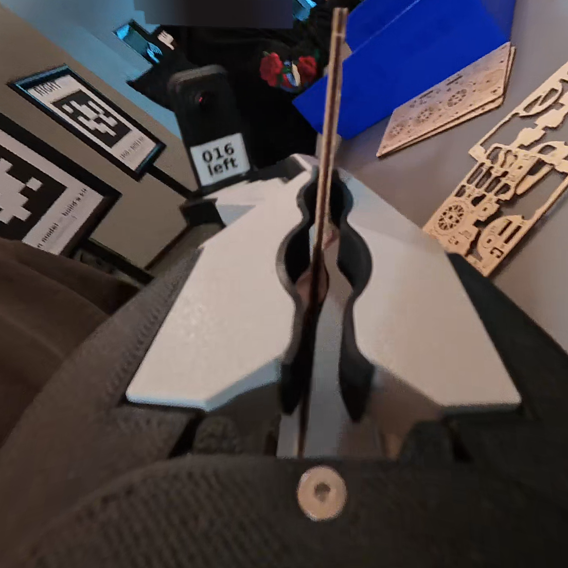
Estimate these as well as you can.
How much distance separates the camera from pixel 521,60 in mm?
348 mm
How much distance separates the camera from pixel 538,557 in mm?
49 mm
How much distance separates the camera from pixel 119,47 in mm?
4230 mm
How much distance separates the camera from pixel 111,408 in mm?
70 mm
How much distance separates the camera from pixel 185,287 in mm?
89 mm
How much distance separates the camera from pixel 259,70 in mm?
1018 mm
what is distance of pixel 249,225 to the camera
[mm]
103 mm
